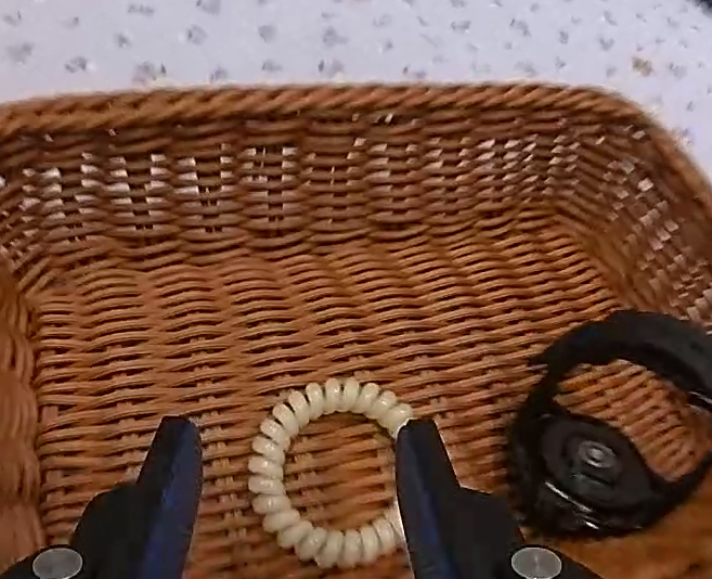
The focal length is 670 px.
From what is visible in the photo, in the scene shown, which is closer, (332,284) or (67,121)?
(67,121)

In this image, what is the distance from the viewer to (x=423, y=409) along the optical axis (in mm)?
216

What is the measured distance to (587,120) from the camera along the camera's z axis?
26.7 centimetres

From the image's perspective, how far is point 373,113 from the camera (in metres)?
0.234

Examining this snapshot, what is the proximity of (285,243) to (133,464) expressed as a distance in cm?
10.1

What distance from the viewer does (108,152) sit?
0.681 ft

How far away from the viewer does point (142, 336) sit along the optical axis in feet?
0.686

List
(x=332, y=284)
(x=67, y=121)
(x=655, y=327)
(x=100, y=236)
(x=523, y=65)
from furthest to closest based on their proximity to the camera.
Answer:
(x=523, y=65) → (x=332, y=284) → (x=100, y=236) → (x=67, y=121) → (x=655, y=327)

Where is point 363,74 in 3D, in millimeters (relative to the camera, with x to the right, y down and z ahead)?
(5, -114, 343)

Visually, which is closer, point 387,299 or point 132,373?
point 132,373

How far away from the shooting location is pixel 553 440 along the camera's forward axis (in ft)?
0.644

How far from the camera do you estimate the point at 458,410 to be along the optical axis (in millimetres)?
219

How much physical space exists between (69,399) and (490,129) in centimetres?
18.2

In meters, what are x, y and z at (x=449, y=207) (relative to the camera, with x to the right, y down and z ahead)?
(0.037, -0.032, 0.264)

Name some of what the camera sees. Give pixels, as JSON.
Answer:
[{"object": "cream spiral band", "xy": [328, 471]}]

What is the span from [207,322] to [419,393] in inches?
2.92

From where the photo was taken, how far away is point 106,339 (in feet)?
0.670

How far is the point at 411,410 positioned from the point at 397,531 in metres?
0.041
